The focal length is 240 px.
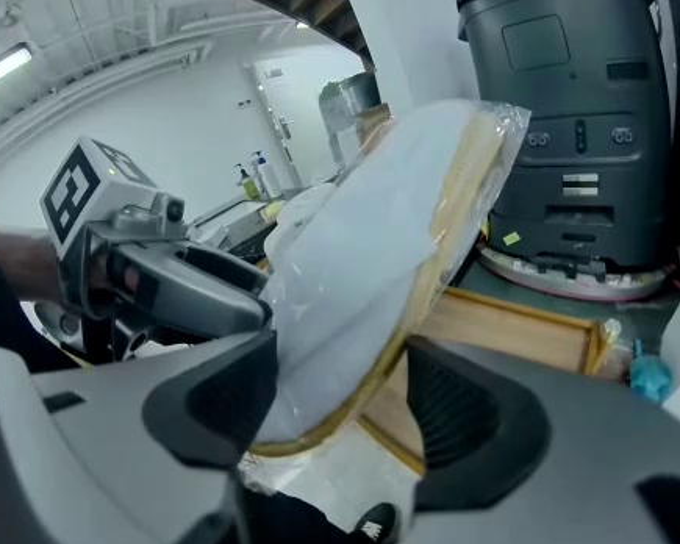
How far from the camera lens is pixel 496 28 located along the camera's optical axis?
310 millimetres

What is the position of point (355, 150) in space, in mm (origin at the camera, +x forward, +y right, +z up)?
(1234, 88, 694)

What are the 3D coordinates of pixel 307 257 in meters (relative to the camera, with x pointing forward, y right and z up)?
(0.106, -0.015, 0.006)

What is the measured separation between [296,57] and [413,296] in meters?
3.521

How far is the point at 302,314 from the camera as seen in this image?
0.338ft

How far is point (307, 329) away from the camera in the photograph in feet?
0.333

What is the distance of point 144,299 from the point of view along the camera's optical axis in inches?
4.39

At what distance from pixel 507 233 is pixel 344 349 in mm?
800

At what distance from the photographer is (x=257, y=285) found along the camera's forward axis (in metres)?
0.185

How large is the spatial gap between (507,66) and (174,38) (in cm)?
240.4

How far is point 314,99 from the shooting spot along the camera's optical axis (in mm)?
2532

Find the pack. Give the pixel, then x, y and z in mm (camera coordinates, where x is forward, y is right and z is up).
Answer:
[371,246], at (97, 13, 10)

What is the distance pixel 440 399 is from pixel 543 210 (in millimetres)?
738

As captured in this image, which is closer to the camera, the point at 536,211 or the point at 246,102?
the point at 536,211

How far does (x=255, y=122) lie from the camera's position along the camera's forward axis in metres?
2.249

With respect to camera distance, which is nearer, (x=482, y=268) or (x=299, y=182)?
(x=482, y=268)

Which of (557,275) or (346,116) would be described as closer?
(557,275)

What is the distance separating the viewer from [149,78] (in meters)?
1.464
